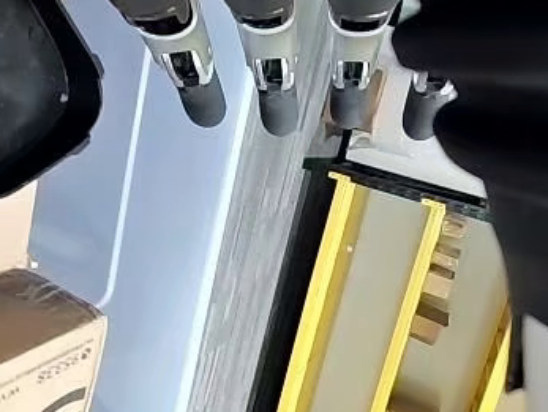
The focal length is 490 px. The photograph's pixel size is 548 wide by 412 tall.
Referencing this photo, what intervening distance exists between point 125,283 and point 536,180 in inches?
13.85

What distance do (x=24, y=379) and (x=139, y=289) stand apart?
4.15 inches

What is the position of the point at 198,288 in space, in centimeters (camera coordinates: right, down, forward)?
(-5.5, 6.1, 36.5)

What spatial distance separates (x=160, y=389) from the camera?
1.234 ft

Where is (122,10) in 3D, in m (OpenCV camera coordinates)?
(-0.033, -0.043, 0.115)

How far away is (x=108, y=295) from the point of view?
0.373 metres

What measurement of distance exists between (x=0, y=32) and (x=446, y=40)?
0.245 meters

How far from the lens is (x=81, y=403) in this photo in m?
0.332

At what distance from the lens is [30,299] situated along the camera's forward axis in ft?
1.029

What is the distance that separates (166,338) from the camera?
37.1 cm

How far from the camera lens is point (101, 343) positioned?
0.327 metres

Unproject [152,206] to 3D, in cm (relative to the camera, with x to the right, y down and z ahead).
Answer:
(-8.7, 0.0, 36.3)

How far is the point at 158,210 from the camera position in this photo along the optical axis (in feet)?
1.191

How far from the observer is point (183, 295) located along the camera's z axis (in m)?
0.367

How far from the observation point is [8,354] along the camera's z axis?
269 millimetres
